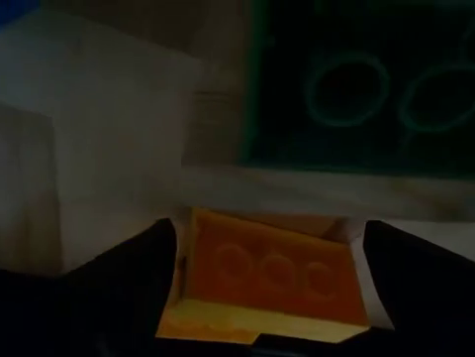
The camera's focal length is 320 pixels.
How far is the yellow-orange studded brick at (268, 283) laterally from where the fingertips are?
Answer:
left: 0.003m
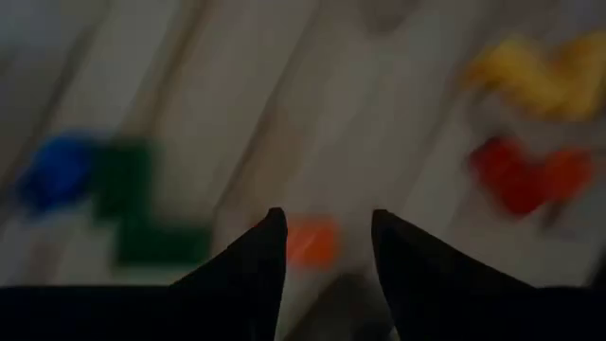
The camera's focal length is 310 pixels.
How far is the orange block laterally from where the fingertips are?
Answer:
left: 0.005m
